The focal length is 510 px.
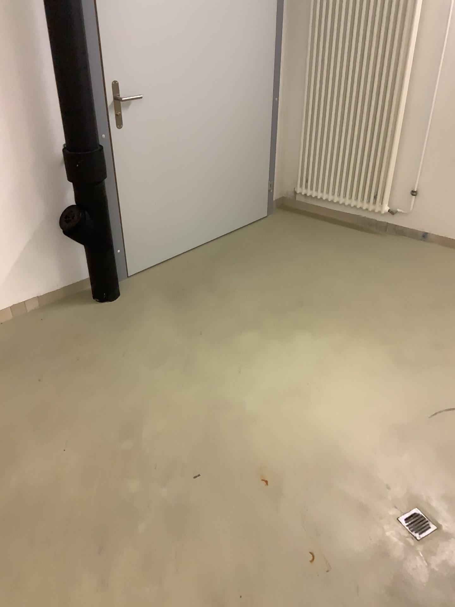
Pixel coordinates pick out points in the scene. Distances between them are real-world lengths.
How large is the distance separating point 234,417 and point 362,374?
2.11 feet

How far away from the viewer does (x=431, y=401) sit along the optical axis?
6.99 feet

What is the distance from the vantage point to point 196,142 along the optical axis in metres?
3.10

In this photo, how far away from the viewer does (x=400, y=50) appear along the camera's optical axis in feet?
9.90

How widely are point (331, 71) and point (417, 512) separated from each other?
2.76 m

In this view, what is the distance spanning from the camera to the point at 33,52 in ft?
7.45

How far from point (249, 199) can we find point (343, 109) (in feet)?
2.90

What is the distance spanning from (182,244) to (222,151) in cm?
66

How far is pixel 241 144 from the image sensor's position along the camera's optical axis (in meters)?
3.43

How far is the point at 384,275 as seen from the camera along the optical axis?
3.08 m

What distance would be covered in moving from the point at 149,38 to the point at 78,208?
0.94 meters

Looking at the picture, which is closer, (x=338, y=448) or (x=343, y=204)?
(x=338, y=448)

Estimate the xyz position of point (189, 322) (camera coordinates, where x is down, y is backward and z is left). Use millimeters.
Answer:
(134, -2648, 194)

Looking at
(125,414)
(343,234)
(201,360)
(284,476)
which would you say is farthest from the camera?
(343,234)

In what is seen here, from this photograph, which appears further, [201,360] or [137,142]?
[137,142]

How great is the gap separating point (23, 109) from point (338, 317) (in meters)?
1.85

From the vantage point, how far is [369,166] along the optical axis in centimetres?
344

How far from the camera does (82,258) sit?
9.17 feet

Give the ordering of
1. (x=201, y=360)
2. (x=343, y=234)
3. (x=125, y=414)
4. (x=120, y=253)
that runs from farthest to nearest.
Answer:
(x=343, y=234), (x=120, y=253), (x=201, y=360), (x=125, y=414)

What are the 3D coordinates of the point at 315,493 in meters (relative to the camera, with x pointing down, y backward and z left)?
(0.68, -1.75, -0.31)

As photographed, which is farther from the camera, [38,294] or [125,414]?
[38,294]

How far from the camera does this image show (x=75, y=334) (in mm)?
2557

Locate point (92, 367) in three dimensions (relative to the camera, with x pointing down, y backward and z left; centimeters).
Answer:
(32, -233, 62)
